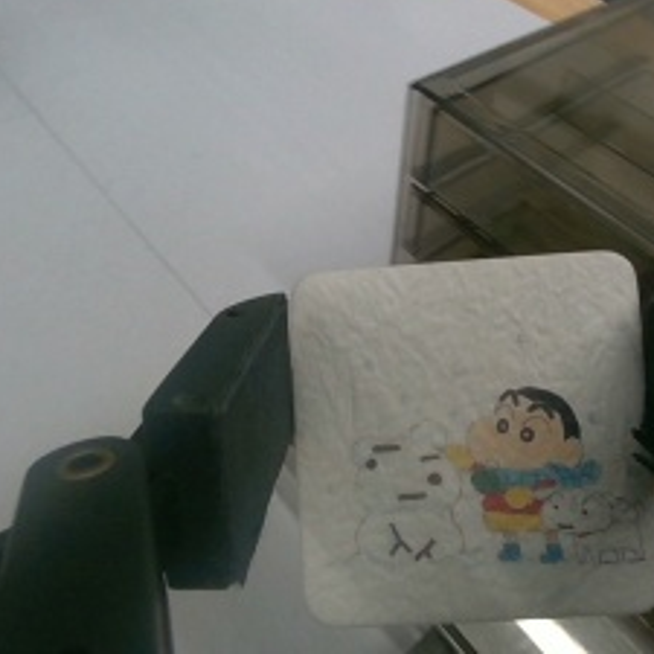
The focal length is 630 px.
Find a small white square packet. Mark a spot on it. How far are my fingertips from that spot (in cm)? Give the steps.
Where the fingertips would meet: pixel (461, 341), depth ≈ 11.2 cm
Small white square packet: pixel (483, 513), depth ≈ 8.5 cm
Ahead = object depth - fingertip depth = 8.5 - 11.2 = -2.7 cm
Right of the fingertips ≈ 0.1 cm
Down from the fingertips ≈ 2.1 cm
Total distance = √(ahead² + right² + down²) = √((-2.7)² + 0.1² + 2.1²) = 3.4 cm
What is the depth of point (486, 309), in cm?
9.0
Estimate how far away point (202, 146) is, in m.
0.31
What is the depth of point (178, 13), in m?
0.39
